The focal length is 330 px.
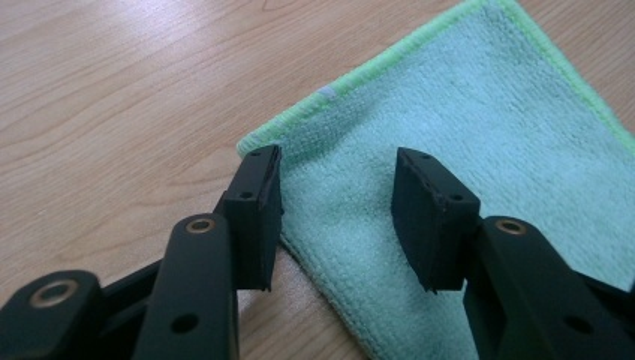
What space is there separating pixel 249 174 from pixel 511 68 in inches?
4.39

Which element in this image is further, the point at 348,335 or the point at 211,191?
the point at 211,191

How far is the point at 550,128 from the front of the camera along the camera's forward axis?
0.114 meters

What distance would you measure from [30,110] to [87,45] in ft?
0.117

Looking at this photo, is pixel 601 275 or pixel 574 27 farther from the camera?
pixel 574 27

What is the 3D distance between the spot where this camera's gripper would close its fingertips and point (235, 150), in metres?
0.042

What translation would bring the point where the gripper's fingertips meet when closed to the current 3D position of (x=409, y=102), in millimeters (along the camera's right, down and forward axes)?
(23, -30, 6)

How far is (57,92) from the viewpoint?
127 millimetres

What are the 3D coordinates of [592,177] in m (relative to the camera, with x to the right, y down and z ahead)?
(0.090, -0.001, 0.106)

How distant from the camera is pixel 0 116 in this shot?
121 mm

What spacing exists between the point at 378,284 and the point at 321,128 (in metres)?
0.051

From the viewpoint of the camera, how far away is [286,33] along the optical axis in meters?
0.145

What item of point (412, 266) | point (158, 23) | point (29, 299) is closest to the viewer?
point (29, 299)

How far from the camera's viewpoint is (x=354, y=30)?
148mm

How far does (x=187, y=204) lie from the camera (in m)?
0.110

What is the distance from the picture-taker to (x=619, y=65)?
0.146 meters

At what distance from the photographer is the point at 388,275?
91 millimetres

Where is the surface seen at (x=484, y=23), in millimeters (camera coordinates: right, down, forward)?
(70, -66, 136)

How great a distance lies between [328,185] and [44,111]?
113 mm

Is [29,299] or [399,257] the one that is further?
[399,257]

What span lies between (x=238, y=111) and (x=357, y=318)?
86 millimetres

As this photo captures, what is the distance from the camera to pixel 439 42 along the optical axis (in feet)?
0.430

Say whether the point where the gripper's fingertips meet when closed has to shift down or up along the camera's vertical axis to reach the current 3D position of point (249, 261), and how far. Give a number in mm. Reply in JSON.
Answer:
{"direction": "down", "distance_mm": 17}

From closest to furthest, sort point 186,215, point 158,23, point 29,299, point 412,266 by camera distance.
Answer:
point 29,299 → point 412,266 → point 186,215 → point 158,23

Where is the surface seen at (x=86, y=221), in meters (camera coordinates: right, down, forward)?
(-0.076, 0.013, 0.106)

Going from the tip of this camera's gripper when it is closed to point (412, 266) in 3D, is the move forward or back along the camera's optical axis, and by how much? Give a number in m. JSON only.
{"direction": "back", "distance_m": 0.025}
